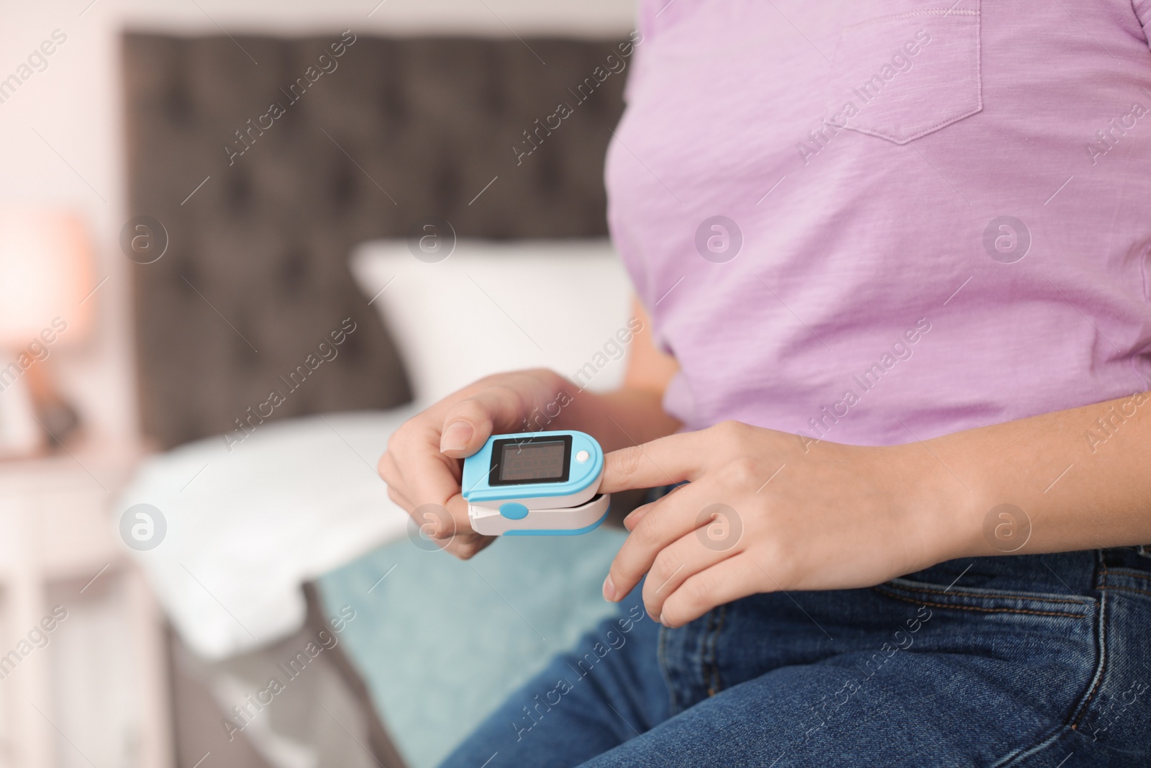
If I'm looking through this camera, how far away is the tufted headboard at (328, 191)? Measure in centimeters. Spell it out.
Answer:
one hundred seventy-one centimetres
